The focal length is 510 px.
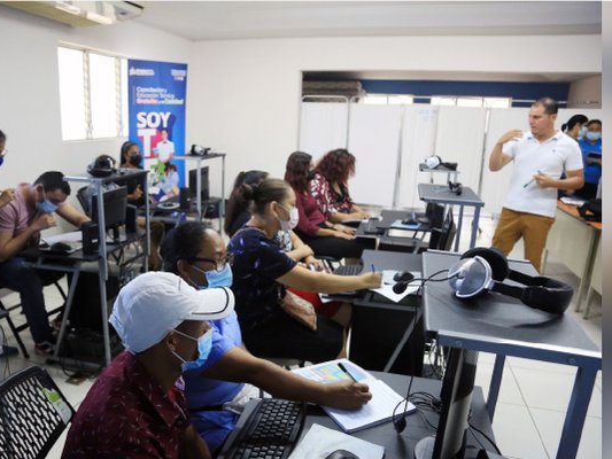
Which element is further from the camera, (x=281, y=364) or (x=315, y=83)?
(x=315, y=83)

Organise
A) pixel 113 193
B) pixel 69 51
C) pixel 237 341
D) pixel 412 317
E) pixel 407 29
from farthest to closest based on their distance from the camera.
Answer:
pixel 407 29 → pixel 69 51 → pixel 113 193 → pixel 412 317 → pixel 237 341

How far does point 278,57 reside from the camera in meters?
7.54

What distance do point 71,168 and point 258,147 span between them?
3.36 metres

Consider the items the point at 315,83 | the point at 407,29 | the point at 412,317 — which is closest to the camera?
the point at 412,317

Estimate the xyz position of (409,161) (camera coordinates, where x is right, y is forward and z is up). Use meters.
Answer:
(1.50, 7.84, 1.01)

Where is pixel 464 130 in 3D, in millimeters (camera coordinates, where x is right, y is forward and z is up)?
(2247, 7722, 1427)

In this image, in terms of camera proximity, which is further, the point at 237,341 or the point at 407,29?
the point at 407,29

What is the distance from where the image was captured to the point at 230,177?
8.09m

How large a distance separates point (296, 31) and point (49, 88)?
11.9ft

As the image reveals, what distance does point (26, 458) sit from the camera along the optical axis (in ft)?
3.76

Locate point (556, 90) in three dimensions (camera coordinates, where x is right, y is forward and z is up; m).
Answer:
(4.32, 9.56, 2.43)

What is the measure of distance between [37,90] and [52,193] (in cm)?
191

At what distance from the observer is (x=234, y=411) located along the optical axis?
1610 mm

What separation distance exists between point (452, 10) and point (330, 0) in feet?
4.52

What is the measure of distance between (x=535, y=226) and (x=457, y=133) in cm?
412

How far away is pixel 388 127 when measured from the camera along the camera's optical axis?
7762 mm

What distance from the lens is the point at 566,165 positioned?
12.3ft

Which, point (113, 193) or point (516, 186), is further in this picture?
point (516, 186)

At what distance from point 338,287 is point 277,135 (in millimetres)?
5744

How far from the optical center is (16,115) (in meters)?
4.14

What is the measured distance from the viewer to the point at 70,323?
10.0 feet

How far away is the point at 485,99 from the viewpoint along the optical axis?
9.62 meters
